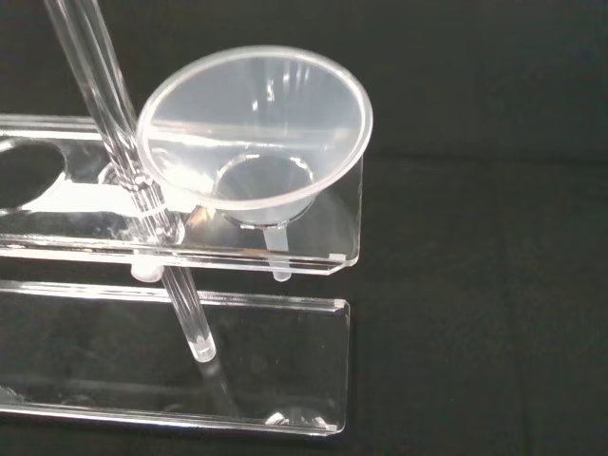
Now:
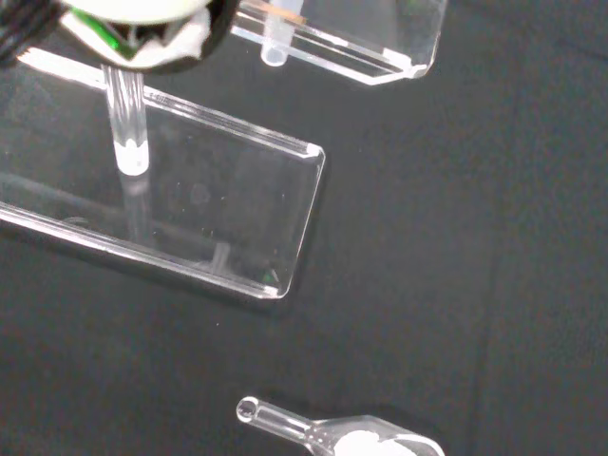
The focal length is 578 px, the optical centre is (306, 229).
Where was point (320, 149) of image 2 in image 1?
[345, 301]
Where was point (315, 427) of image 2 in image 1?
out of view
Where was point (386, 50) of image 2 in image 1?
[330, 255]
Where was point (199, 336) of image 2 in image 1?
out of view
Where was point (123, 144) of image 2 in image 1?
[194, 341]
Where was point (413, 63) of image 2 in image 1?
[347, 258]
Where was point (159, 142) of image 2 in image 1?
[220, 331]
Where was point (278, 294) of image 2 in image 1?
[338, 429]
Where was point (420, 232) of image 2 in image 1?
[443, 347]
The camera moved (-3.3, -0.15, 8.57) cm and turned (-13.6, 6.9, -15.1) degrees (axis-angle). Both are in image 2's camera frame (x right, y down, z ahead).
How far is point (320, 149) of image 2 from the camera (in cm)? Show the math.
Match in image 1: (345, 301)
Lens distortion: small
With the camera's turn undone = (345, 301) rotated by (13.6, -6.9, 15.1) degrees = (274, 163)
Parallax in x = 274 - 320 = -46 px
Pixels from centre = 274 - 306 = -32 px
Depth = (focal length · move right - pixels from centre · move ahead) / parallax = (578 · (-3.3) - (-32) · 8.57) / (-46) = (-1907.4 - (-274.24)) / (-46) = -1633.16 / (-46) = 35.5 cm
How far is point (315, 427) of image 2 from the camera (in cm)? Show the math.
Match in image 1: out of view, so can't triangulate
Depth ≈ 28.4 cm
